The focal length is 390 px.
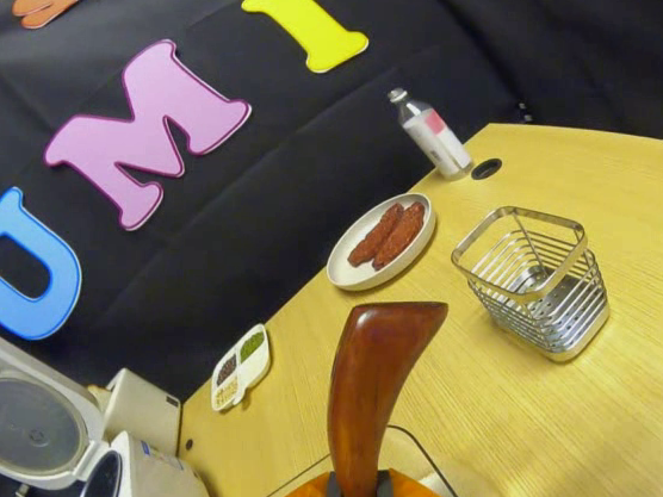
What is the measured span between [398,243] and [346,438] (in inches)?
18.24

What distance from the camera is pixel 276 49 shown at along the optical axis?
69.8 centimetres

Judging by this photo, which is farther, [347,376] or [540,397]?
[540,397]

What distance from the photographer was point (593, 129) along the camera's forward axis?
2.278 feet

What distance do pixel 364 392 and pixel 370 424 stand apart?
0.041 feet

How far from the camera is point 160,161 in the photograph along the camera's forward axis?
69.3cm

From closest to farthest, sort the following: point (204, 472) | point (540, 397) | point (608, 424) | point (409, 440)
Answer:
point (608, 424) → point (540, 397) → point (409, 440) → point (204, 472)

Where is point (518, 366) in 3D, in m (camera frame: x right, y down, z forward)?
(0.152, 0.104, 0.270)

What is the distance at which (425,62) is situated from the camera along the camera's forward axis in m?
0.77

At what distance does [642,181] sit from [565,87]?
0.54 meters

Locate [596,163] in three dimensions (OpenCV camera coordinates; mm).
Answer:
(319, -134, 379)

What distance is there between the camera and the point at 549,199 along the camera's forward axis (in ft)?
1.31

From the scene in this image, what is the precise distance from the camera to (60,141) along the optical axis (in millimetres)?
617

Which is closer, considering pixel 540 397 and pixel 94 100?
pixel 540 397

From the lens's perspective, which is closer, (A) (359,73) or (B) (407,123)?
(B) (407,123)

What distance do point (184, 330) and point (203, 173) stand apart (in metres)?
0.38

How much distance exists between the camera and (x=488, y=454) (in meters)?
0.22

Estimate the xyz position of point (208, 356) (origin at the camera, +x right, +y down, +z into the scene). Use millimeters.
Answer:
(-284, 269, 803)

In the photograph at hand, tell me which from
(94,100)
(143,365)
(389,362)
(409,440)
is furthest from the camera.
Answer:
(143,365)

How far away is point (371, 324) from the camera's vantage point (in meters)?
0.10

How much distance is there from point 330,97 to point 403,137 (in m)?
0.19

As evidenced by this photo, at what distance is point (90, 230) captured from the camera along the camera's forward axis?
0.68m

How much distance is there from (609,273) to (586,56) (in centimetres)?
64.7
